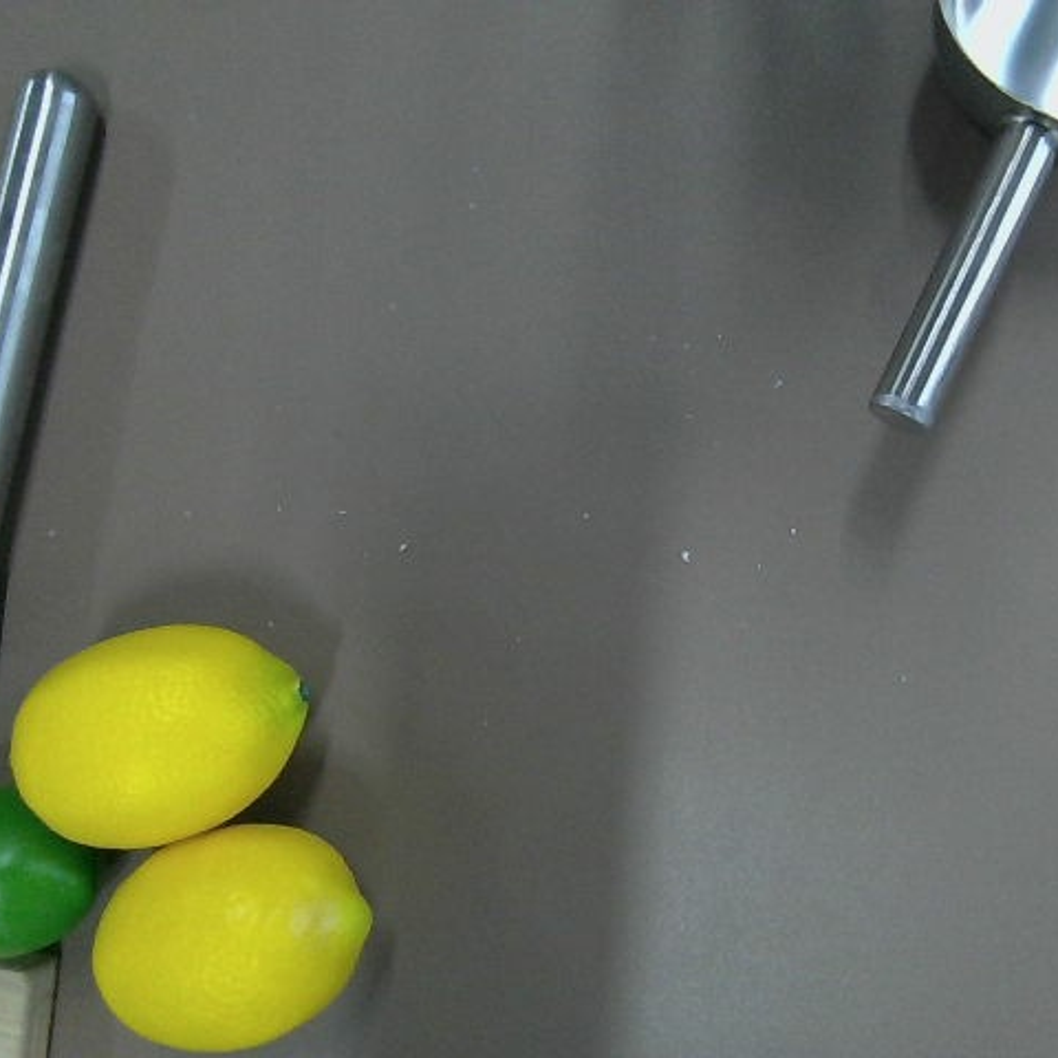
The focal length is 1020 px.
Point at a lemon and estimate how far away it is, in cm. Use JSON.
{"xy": [148, 737], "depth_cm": 29.9}
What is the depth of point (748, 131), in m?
0.34
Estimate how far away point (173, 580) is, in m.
0.36
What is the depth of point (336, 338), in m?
0.35
